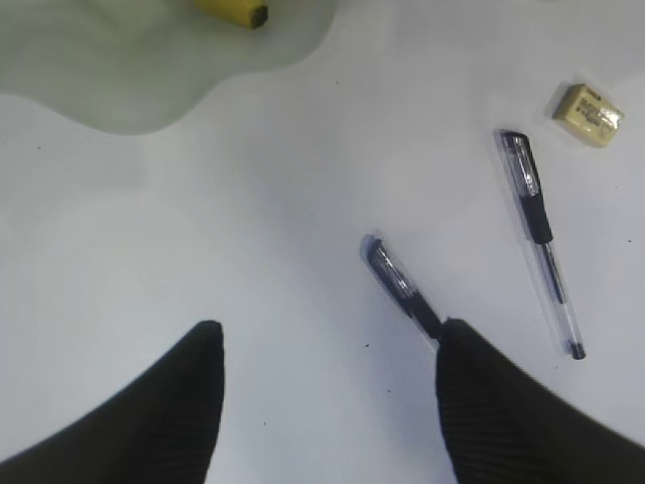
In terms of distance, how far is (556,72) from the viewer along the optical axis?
0.906ft

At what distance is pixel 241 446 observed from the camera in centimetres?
27.8

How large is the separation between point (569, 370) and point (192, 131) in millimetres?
271

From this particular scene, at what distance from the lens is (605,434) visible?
0.073 m

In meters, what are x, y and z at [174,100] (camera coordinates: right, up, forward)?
(-0.070, 0.059, 0.235)

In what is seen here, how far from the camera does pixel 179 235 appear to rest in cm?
24.9

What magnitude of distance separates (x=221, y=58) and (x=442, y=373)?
0.563ft

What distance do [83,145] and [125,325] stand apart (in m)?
0.090

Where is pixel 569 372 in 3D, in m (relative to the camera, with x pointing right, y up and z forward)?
(0.157, -0.094, 0.319)

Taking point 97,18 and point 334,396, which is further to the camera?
point 334,396

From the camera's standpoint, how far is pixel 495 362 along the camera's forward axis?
3.76 inches

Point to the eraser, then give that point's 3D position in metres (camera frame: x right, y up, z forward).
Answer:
[587, 113], at (0.144, 0.062, 0.274)

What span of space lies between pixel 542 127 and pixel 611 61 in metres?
0.054

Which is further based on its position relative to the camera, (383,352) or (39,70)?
(383,352)

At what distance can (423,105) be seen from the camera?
26.4cm

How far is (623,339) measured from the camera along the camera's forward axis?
323 millimetres

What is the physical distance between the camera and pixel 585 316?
313 mm
